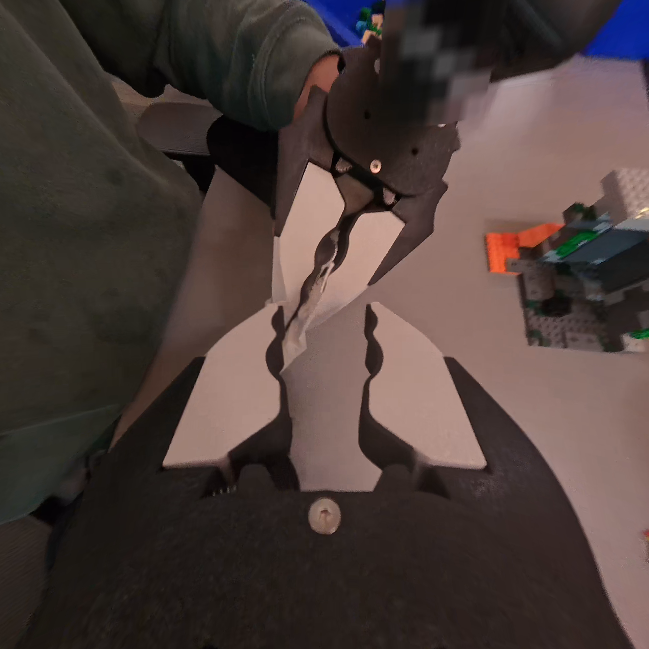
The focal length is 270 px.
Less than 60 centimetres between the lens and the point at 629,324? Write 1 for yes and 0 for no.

1

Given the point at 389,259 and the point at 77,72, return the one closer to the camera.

the point at 389,259

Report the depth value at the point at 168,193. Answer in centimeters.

approx. 25.2 centimetres

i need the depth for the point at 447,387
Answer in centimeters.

approx. 8.1 centimetres

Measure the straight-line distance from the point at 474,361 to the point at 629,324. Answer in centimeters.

approx. 14.6 centimetres

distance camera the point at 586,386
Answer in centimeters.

approx. 26.4 centimetres

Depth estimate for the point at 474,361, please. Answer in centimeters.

approx. 26.9 centimetres

